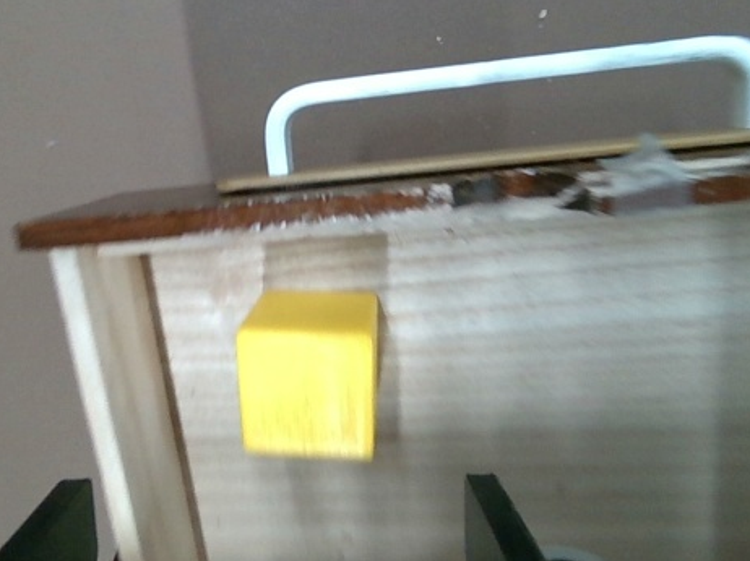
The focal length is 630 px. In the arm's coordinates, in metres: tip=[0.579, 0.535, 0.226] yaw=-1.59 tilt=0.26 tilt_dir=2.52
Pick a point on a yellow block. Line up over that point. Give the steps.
Yellow block: pixel (306, 344)
Spot straight below the gripper: (316, 369)
Offset right in the picture ≈ -0.003 m
Offset up in the picture ≈ 0.010 m
Picture right, in the arm's axes = (cos(yaw), sin(yaw)) = (cos(-1.59), sin(-1.59)) = (-0.019, -1.000)
Picture up, in the arm's axes = (-sin(yaw), cos(yaw)) = (1.000, -0.019)
Move = offset right × picture right + offset up × picture up = -0.003 × (-0.019, -1.000) + 0.010 × (1.000, -0.019) = (0.010, 0.003) m
New position = tip + move = (0.579, 0.535) + (0.010, 0.003) = (0.589, 0.538) m
Distance to move = √(0.010² + 0.003²) = 0.010 m
Lined up already (within 0.02 m)? 0.010 < 0.02, so yes
